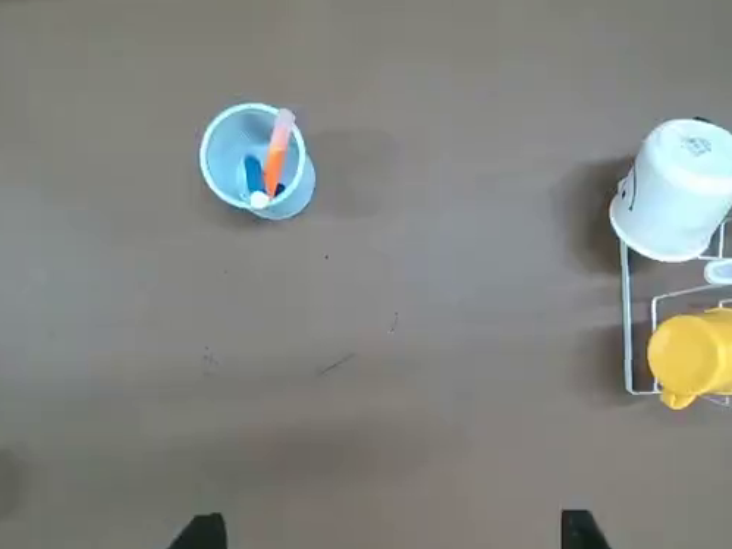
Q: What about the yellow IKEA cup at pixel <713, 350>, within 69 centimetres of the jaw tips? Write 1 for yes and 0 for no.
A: 1
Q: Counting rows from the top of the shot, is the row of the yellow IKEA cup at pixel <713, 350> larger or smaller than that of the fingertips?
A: smaller
